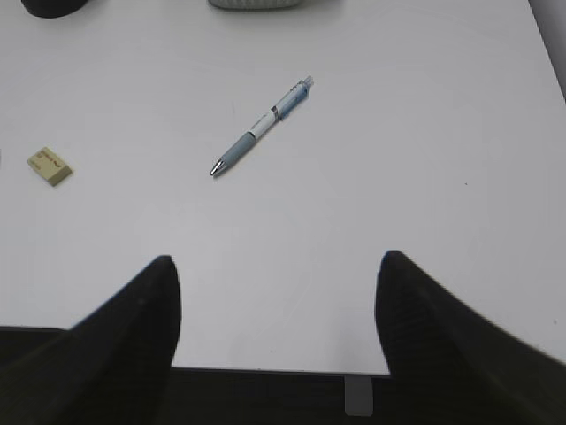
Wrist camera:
Query: Suppose the blue pen seen at column 263, row 125 is pushed on its right side, camera view. Does it slide toward the eraser seen at column 49, row 165?
1: no
2: yes
Result: 2
Query: If a sheet slid horizontally across the camera's lens and covered the blue pen seen at column 263, row 125 before the eraser seen at column 49, row 165, which side did it come in from, left or right?
1: right
2: left
Result: 1
